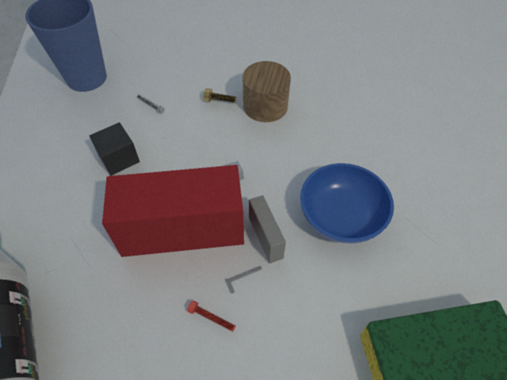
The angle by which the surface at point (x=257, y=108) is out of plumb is 0 degrees.
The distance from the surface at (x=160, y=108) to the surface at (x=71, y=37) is 4 inches.
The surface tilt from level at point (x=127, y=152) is 90 degrees.
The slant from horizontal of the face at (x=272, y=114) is 90 degrees.
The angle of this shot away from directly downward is 34 degrees.
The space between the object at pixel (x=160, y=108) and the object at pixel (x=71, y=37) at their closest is 2 inches.
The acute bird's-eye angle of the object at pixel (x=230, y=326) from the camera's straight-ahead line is 64 degrees.
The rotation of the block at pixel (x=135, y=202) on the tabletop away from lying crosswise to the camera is 7 degrees.
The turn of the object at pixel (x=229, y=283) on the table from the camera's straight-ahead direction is 66 degrees.
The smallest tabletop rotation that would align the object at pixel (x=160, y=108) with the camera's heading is 52 degrees.
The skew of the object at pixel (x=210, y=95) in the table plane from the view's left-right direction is 13 degrees.
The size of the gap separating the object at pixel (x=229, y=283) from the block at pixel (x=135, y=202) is 1 inch.
